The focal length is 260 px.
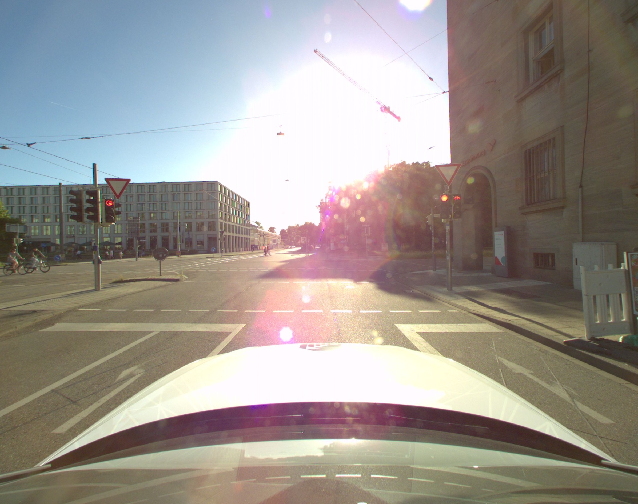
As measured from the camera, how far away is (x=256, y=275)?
14.1 m

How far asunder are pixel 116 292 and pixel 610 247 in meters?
14.5

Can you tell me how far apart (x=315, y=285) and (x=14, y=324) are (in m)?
7.94

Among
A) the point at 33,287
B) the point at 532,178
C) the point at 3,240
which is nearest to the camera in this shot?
the point at 532,178

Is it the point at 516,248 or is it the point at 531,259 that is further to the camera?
the point at 516,248

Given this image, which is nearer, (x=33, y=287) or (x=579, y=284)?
(x=579, y=284)

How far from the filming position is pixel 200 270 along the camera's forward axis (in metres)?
17.1

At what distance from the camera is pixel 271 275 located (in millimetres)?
14143

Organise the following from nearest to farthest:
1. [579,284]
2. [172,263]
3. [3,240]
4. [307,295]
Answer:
[579,284] → [307,295] → [172,263] → [3,240]

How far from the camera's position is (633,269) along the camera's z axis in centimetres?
365

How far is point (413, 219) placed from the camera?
142ft

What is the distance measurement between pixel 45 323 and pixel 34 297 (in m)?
4.73

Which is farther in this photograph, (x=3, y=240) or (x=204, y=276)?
(x=3, y=240)

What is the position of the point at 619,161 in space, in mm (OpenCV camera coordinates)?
(7412, -2201, 6393)

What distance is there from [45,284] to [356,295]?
1418 cm

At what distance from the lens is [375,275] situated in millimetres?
13730

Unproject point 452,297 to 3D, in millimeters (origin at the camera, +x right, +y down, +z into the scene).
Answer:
(3846, 1302, 7556)

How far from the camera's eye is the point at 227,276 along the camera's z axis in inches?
530

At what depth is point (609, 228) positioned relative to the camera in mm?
6678

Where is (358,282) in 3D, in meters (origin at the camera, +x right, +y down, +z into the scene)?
(1.66, 1.30, 11.18)

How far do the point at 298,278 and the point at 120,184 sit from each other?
7.97 meters

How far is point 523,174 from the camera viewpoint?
9.32 metres

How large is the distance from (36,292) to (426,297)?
45.4 feet
